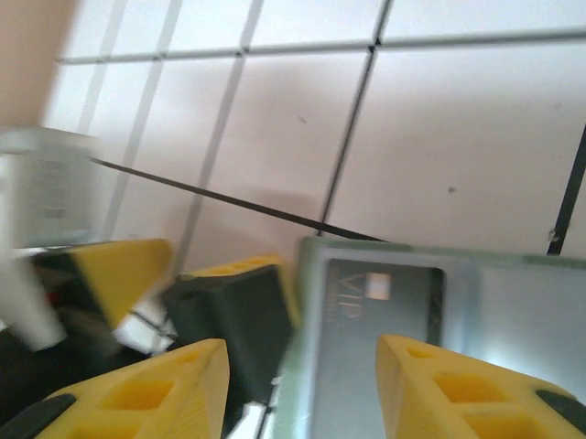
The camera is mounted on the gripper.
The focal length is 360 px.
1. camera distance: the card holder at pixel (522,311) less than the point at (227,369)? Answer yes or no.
No.
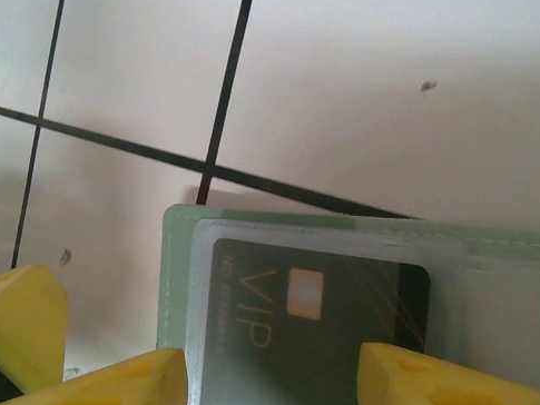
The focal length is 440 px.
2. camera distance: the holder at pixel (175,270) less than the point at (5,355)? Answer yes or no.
No.
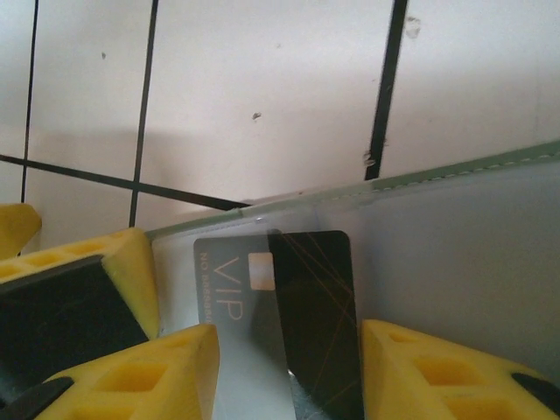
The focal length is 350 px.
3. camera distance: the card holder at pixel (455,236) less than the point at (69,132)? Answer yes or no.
Yes.
